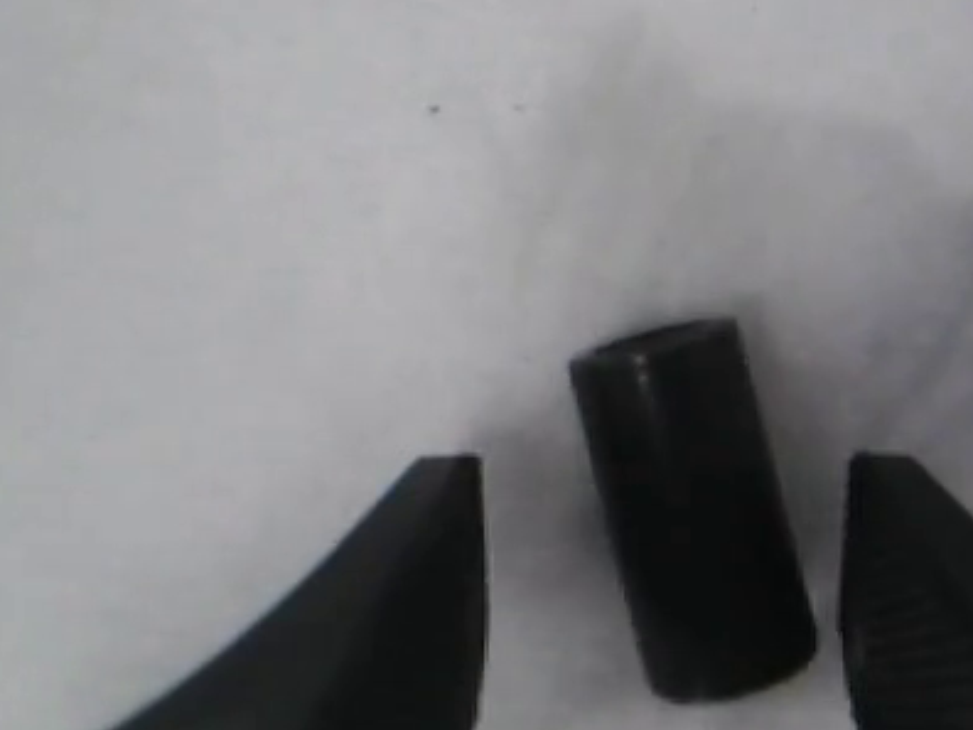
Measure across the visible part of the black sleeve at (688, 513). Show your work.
Actual span ≈ 1.8 cm
Edges: (608, 534), (779, 491)
Span in pixels = √((779 - 608)² + (534 - 491)²) = 176 px
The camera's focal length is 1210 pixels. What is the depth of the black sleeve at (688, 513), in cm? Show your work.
Depth = focal length · actual span / span in pixels = 1210 · 1.8 / 176 = 12.4 cm
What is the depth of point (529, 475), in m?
0.127
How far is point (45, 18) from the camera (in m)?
0.125
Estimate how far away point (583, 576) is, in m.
0.128
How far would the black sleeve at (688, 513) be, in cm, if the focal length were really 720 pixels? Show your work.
Depth = focal length · actual span / span in pixels = 720 · 1.8 / 176 = 7.4 cm
